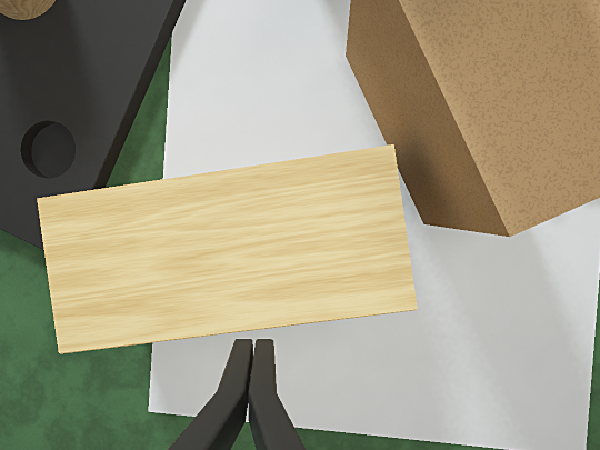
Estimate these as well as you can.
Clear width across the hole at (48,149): 3.2cm
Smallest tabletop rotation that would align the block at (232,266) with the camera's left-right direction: 8 deg
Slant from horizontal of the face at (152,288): 0 deg
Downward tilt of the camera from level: 86 deg
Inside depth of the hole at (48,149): 0.9cm
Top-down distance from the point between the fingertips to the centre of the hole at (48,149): 15.4cm
